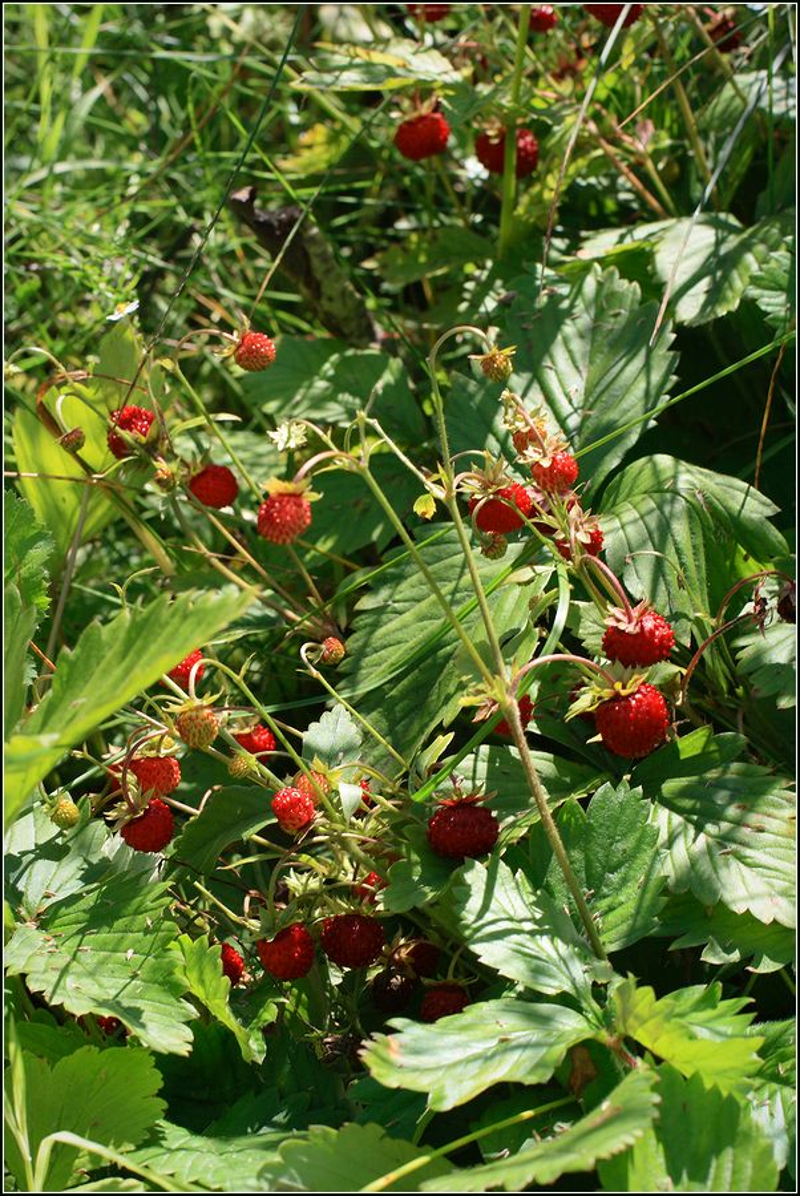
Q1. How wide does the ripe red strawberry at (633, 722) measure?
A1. 1.1 cm

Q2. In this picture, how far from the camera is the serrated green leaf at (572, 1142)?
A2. 30.8 cm

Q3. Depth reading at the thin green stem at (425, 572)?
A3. 35.0 cm

